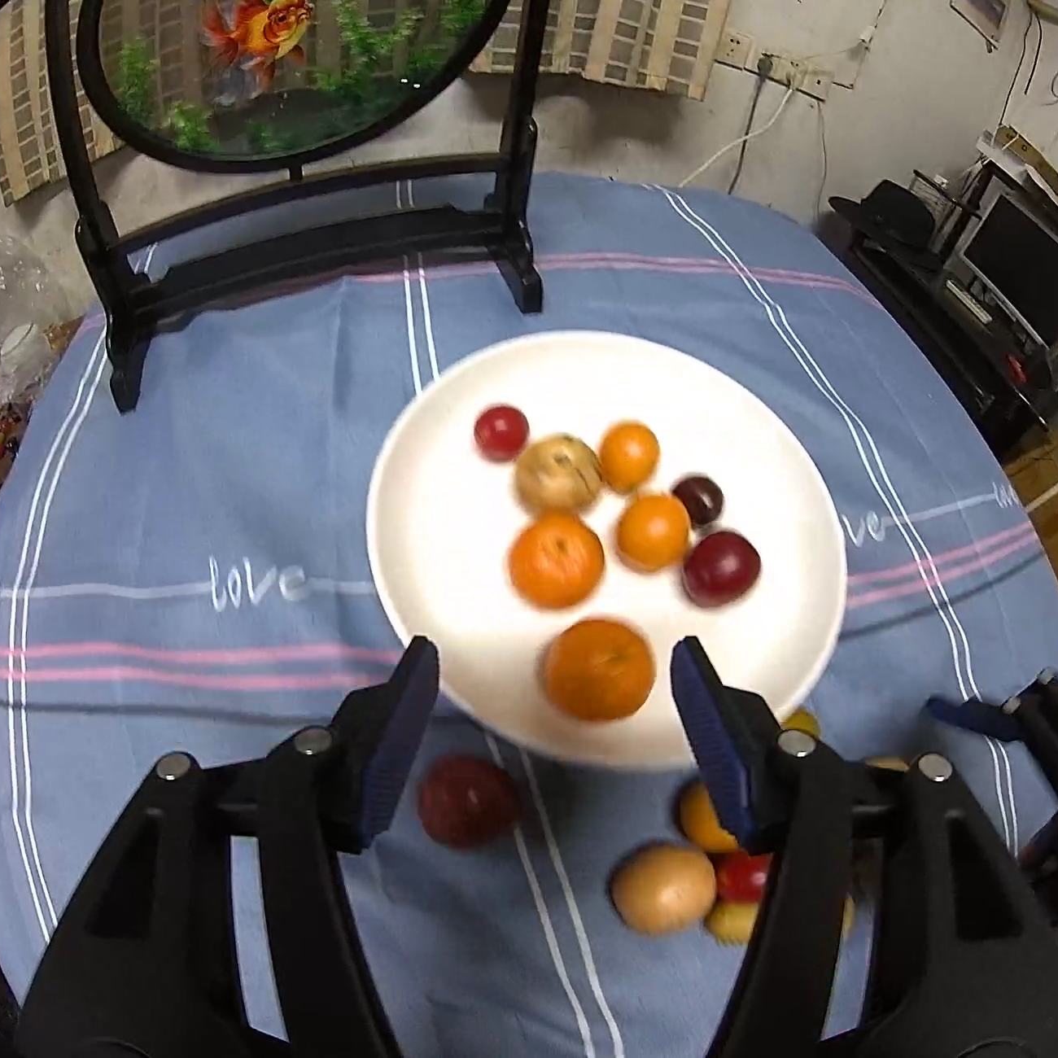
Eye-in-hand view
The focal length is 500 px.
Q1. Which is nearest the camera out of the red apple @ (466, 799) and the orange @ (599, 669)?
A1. The red apple.

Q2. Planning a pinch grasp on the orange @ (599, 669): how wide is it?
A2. 5.0 cm.

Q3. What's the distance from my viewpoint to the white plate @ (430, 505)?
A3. 25.0 cm.

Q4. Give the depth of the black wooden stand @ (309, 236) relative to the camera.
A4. 31.3 cm.

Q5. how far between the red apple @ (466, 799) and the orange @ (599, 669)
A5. 7.3 cm.

